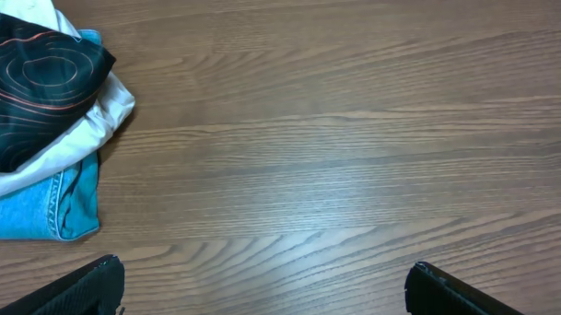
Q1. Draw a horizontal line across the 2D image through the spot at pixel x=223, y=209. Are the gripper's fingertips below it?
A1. yes

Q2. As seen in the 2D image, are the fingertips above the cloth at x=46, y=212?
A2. no

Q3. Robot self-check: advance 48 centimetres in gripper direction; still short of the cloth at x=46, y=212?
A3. no

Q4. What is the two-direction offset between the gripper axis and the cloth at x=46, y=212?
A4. left by 24.9 centimetres, then down by 12.1 centimetres

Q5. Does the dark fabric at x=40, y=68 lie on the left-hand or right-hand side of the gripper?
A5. left

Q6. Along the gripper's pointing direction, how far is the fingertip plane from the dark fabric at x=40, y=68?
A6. 25.3 centimetres

